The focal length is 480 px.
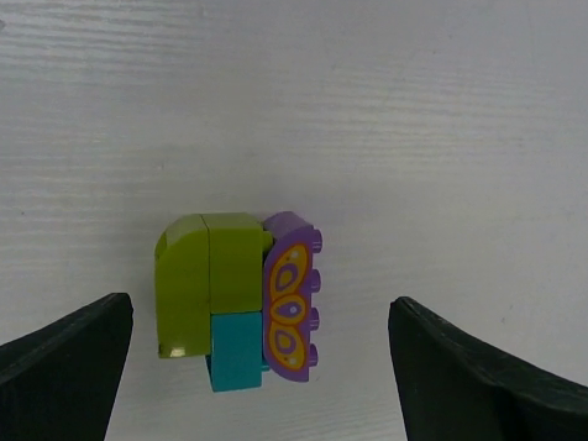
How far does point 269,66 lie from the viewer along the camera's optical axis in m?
0.192

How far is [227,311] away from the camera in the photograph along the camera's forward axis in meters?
0.172

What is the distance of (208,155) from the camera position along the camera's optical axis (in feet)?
0.627

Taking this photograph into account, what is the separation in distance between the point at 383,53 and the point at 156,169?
0.104 metres

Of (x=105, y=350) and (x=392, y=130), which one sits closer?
(x=105, y=350)

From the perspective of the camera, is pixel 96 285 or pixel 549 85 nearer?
pixel 96 285

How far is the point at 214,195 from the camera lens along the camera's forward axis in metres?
0.195

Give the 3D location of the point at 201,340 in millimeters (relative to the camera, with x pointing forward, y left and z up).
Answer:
(171, 33, -43)

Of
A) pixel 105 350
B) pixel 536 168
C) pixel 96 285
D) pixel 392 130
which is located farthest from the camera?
pixel 536 168

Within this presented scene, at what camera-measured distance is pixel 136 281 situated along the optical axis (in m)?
0.192

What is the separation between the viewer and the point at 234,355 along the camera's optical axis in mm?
176

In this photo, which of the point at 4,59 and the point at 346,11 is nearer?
the point at 4,59

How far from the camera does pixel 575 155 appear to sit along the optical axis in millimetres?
239

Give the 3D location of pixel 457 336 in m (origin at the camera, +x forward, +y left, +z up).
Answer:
(0.107, -0.036, -0.026)

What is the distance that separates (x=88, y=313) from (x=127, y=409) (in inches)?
3.96

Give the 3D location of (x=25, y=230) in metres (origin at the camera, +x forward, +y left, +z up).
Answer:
(0.177, 0.101, -0.004)

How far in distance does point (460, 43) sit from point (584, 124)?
78mm

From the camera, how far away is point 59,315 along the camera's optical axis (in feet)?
0.609

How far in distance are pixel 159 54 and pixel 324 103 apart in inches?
2.61

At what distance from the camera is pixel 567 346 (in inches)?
10.27

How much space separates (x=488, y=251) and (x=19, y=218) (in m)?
0.206

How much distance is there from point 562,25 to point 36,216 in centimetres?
23.7

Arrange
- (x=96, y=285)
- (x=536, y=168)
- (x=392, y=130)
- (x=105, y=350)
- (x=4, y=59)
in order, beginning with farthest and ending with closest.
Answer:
(x=536, y=168)
(x=392, y=130)
(x=96, y=285)
(x=4, y=59)
(x=105, y=350)
